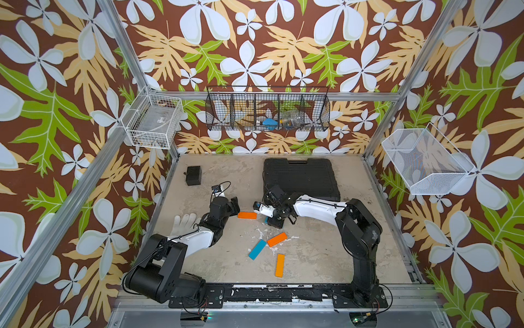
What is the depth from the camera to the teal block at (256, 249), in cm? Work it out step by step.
Edges: (250, 258), (263, 240)
Real size ~ 9.2 cm
Size in pixels = sqrt((263 - 250)**2 + (258 - 240)**2) = 22 px
Focal length ~ 200 px
Distance = focal length * real size / size in pixels = 200 * 9.2 / 22 = 83.6 cm
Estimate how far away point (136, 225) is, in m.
0.88
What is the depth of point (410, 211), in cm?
91.1
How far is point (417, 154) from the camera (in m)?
0.86
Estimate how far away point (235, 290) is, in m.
0.77
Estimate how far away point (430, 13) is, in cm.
72.8
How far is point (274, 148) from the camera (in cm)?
124.0
